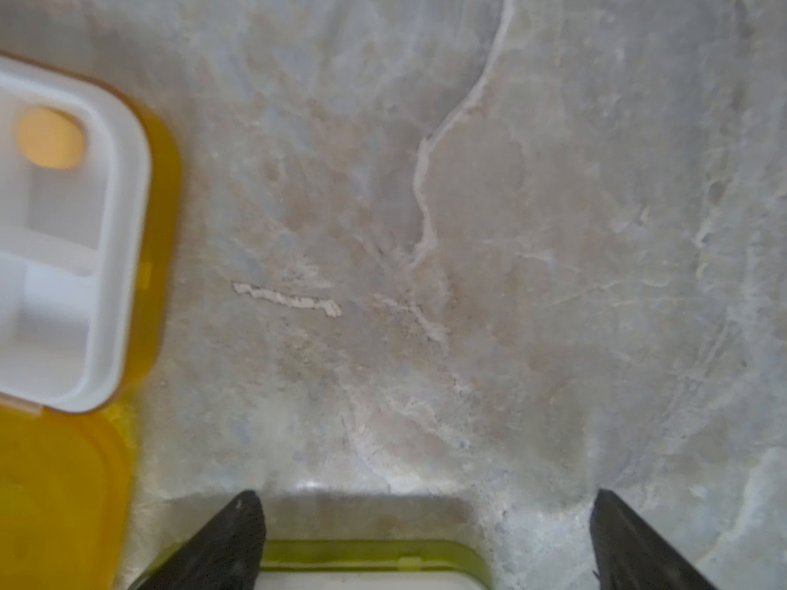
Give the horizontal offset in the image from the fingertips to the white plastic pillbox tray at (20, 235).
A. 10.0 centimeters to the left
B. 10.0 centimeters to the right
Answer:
A
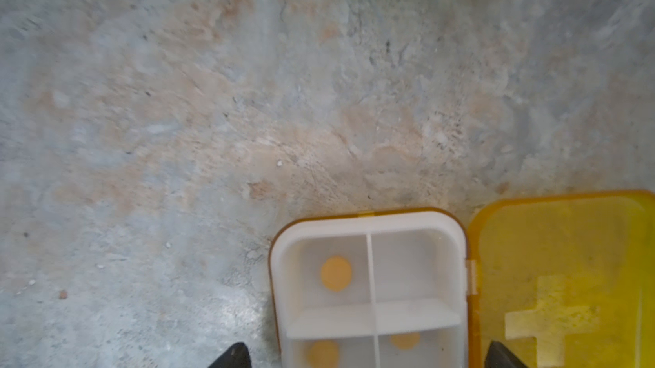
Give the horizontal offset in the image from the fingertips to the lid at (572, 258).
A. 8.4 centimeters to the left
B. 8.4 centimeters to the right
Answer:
B
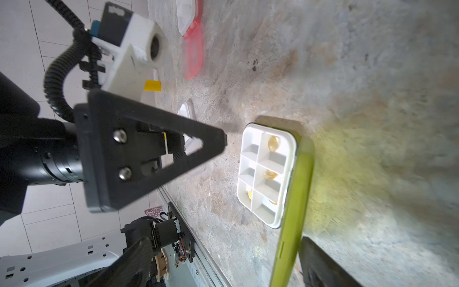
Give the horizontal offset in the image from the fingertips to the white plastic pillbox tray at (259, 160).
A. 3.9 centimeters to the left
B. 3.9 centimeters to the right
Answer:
B
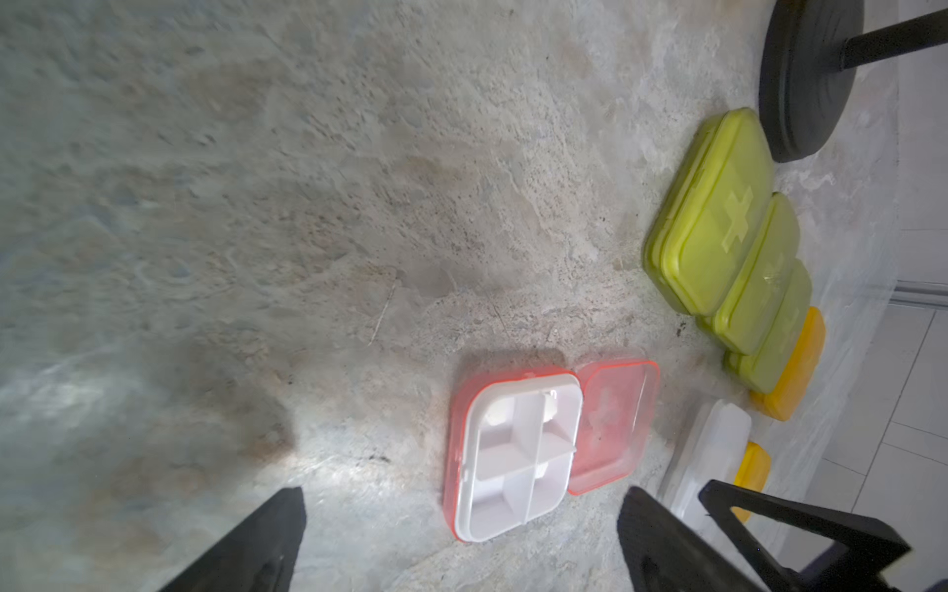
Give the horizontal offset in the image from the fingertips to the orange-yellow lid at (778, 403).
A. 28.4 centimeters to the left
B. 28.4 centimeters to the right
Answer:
B
